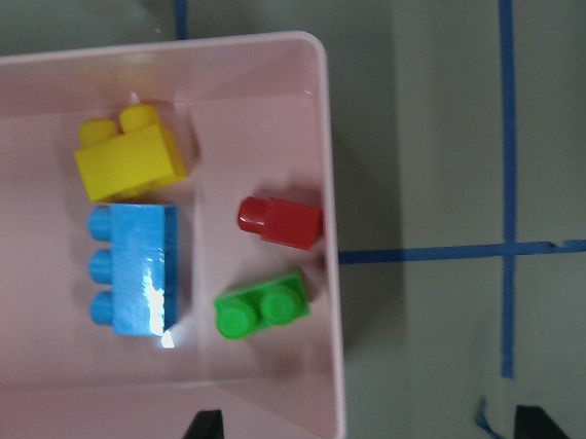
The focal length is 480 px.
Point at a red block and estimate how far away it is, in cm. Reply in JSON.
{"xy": [282, 221], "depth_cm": 33.5}
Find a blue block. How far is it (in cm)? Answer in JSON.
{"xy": [140, 261], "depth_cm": 34.0}
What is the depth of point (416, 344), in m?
0.380
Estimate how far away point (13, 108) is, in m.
0.344
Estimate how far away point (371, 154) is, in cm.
36.4
